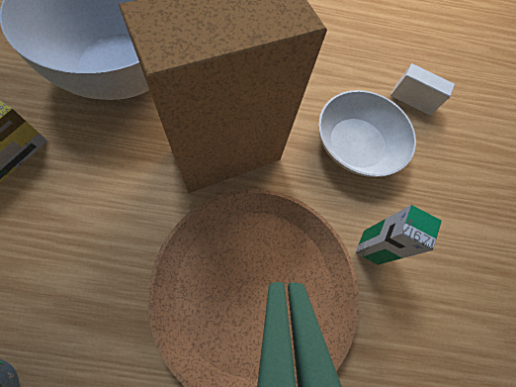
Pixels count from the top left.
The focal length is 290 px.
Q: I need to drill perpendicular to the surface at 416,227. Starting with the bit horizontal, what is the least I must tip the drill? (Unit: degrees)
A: 90 degrees.
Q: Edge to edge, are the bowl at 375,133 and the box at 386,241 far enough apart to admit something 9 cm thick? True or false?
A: False.
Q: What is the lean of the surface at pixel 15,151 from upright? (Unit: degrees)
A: 0 degrees.
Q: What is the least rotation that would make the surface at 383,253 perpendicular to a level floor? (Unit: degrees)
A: 0 degrees.
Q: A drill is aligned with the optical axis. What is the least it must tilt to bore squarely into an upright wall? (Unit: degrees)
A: 68 degrees.
